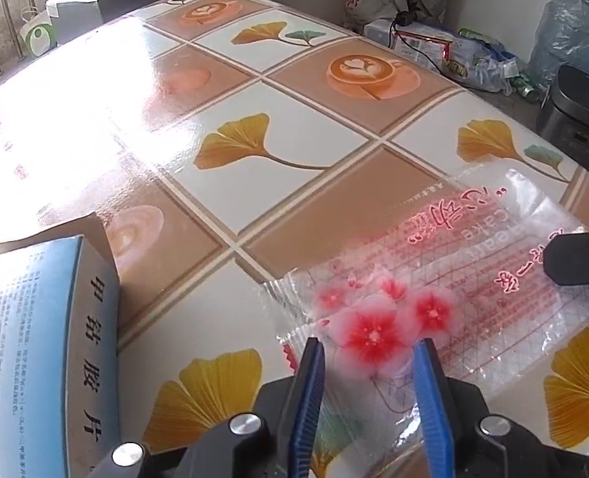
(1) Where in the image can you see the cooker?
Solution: Not in this picture.
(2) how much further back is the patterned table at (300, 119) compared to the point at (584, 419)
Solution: 111 mm.
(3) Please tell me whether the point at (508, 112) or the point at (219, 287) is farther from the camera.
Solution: The point at (508, 112).
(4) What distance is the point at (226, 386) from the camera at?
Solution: 126 mm.
